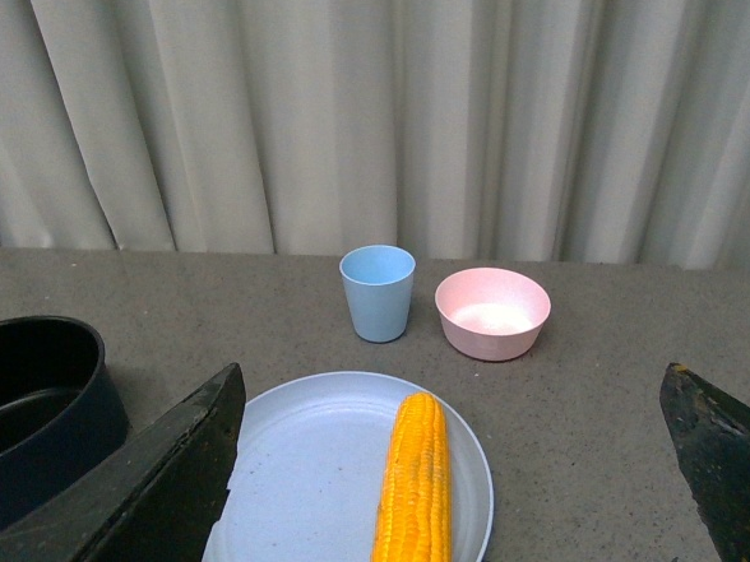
How much reach is still needed along the approach axis to get level with the corn seen at (413, 530)? [inches] No need to be exact. Spell it out.
Answer: Four inches.
Please tell me how far I should go up or down in the end effector's frame to center on the corn seen at (413, 530). [inches] No need to be exact. Spell it out.
Answer: Down nine inches.
